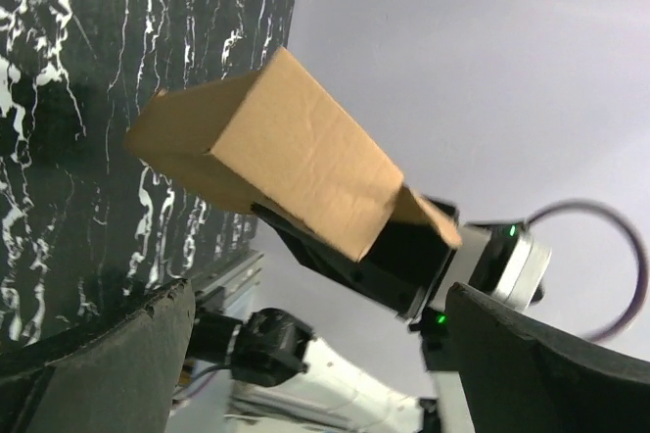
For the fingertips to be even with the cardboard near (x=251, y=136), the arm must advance 2.1 in.
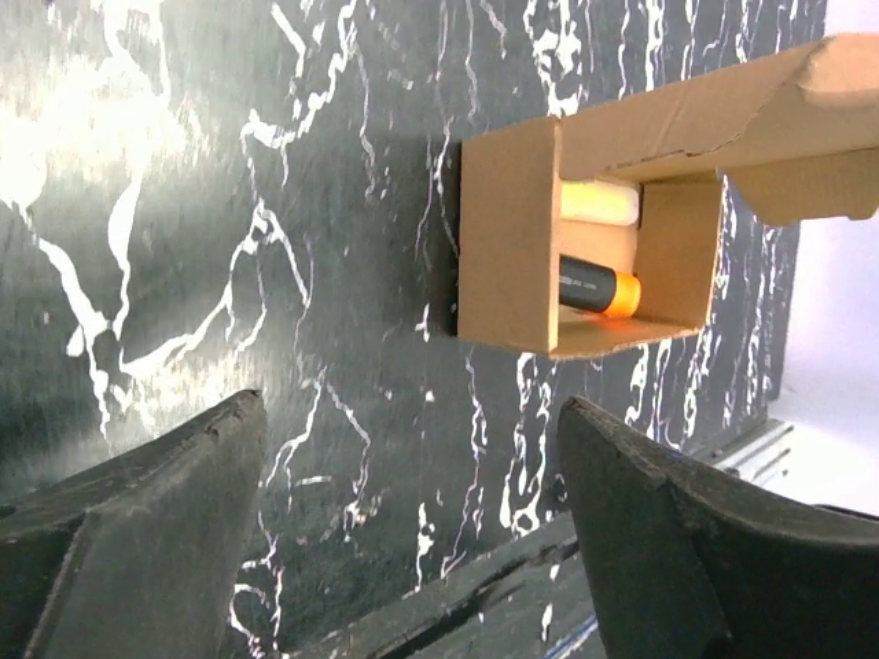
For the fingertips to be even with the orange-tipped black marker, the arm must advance 5.9 in.
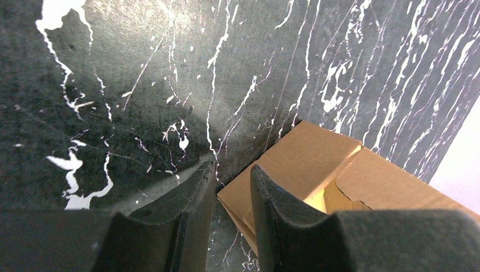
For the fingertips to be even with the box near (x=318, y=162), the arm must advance 0.3 in.
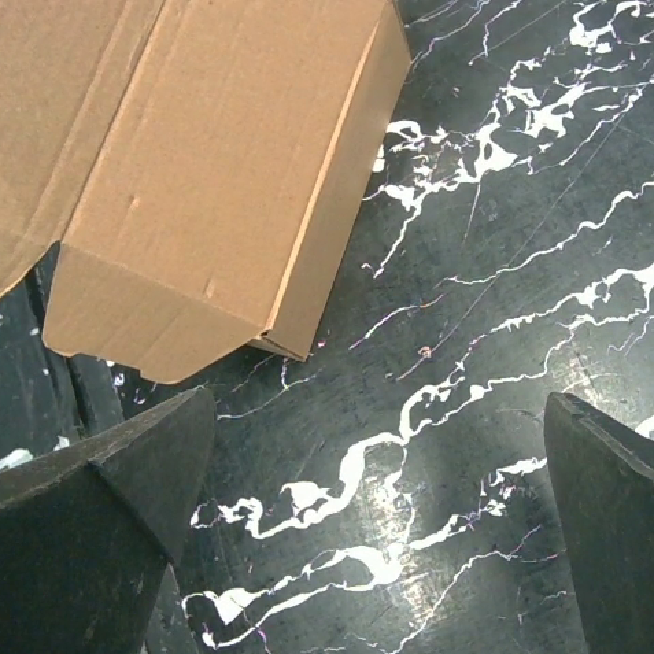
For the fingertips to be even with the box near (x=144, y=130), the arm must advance 4.2 in.
